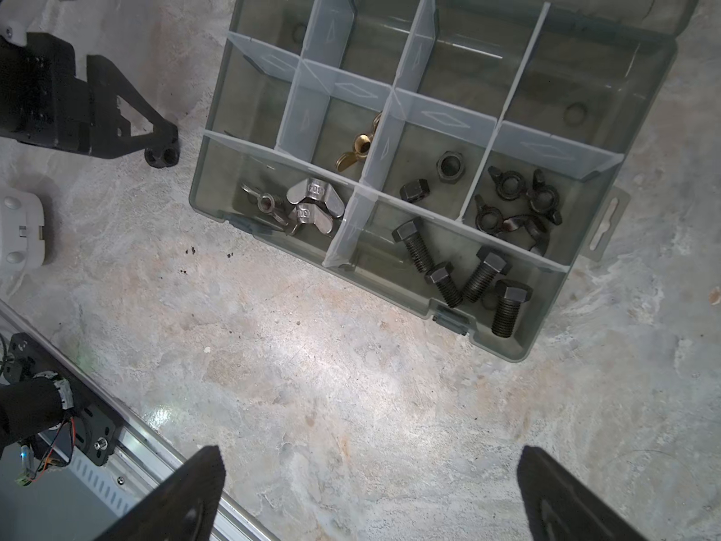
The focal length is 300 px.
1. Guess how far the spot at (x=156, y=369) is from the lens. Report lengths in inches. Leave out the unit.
14.2
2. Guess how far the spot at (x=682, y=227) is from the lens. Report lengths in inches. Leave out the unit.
8.3
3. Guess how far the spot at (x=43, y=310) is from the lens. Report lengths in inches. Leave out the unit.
16.3
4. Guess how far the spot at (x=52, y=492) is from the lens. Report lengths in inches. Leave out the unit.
16.5
